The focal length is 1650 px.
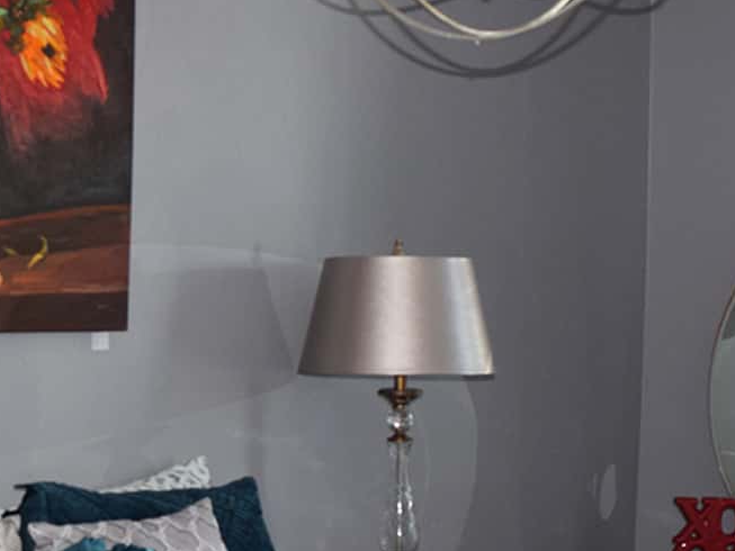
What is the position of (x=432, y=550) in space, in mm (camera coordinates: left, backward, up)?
(-163, -4222, -698)

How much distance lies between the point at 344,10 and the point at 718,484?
1825 mm

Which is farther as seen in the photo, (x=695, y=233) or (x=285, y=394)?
(x=695, y=233)

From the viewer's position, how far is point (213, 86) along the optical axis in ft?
11.7

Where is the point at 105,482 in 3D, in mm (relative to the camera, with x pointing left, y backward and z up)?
(530, -3305, -420)

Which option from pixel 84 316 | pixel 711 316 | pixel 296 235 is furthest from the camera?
pixel 711 316

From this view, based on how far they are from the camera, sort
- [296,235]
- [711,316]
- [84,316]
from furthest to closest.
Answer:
1. [711,316]
2. [296,235]
3. [84,316]

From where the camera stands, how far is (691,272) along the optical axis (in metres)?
4.93

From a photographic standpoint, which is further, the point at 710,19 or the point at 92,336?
the point at 710,19

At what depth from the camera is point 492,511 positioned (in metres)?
4.42

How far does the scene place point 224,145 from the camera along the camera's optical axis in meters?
3.60

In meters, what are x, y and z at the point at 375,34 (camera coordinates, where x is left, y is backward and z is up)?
(-0.02, -4.02, 0.58)

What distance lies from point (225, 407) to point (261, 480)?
0.21 m

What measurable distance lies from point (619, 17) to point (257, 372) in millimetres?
1805

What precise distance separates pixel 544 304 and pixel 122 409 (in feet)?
5.17

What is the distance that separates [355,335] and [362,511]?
2.35 feet

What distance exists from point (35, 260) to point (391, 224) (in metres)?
1.19

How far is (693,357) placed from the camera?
491cm

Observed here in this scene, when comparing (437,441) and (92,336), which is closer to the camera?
(92,336)

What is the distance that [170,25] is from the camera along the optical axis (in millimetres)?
3448

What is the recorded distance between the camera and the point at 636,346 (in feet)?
16.3

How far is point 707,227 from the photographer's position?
4900 mm

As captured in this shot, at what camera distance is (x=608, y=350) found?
15.9ft
